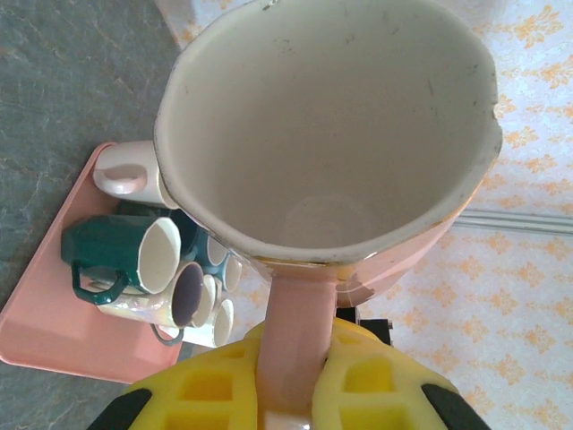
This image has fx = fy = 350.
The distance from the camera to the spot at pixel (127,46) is 46.9 centimetres.
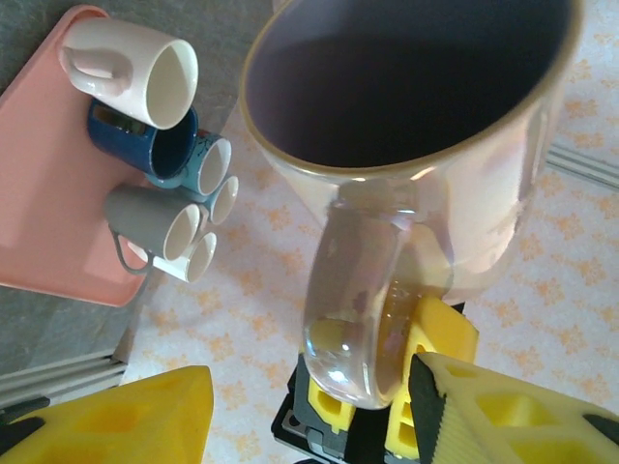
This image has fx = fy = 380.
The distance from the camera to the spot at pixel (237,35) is 64.4 centimetres.
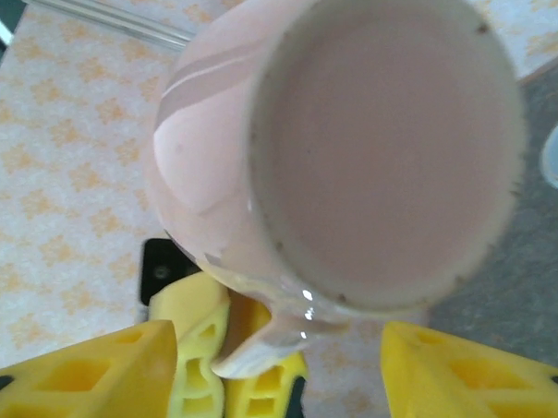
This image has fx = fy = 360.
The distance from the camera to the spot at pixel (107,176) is 68.5 centimetres.
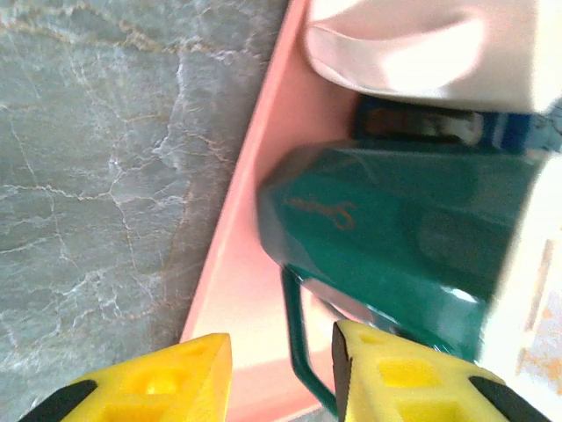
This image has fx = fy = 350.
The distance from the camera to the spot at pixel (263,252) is 18.9 centimetres.
